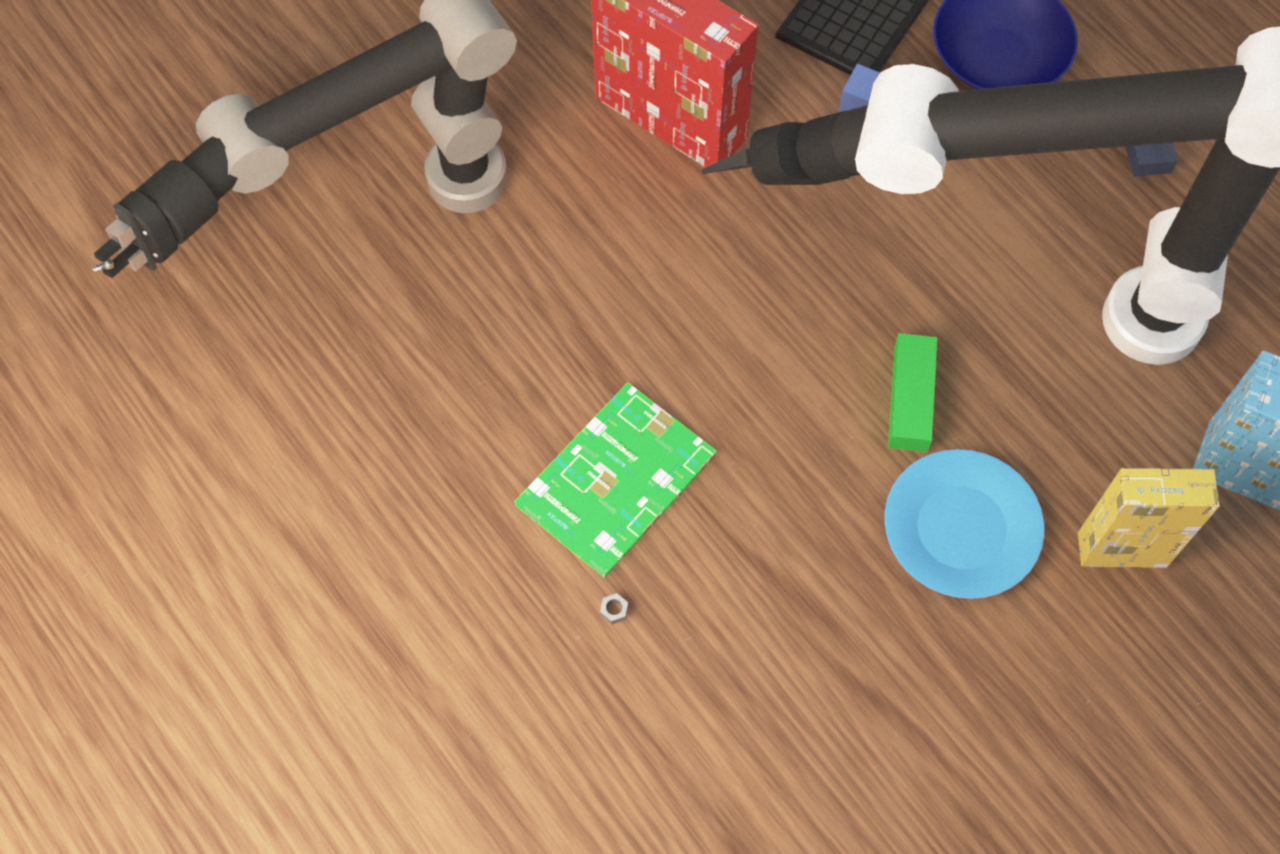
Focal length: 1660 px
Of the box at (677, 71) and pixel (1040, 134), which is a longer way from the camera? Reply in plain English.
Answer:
Looking at the box at (677, 71) and pixel (1040, 134), the one further back is the box at (677, 71).
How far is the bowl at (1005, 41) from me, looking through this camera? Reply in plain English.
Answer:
The bowl at (1005, 41) appears at a camera distance of 6.5 feet.
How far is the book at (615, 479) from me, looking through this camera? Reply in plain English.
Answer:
Relative to the camera, the book at (615, 479) sits at a depth of 5.7 feet.
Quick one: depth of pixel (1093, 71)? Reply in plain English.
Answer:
In camera coordinates, pixel (1093, 71) has a depth of 6.4 feet.
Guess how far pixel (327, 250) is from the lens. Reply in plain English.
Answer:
In camera coordinates, pixel (327, 250) has a depth of 6.1 feet.
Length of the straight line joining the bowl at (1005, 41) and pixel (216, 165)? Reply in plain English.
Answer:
As the crow flies, the bowl at (1005, 41) to pixel (216, 165) is 3.1 feet.
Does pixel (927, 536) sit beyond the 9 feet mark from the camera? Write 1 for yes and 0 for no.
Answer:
0
